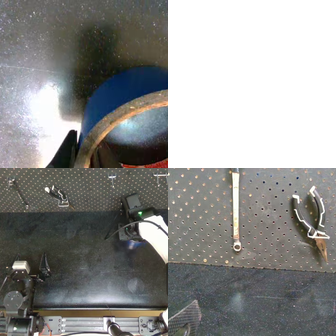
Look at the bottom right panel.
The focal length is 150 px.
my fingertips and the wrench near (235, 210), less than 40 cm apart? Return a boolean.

True

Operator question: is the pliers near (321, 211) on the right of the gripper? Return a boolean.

True

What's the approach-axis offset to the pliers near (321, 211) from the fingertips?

Roughly 9.8 in

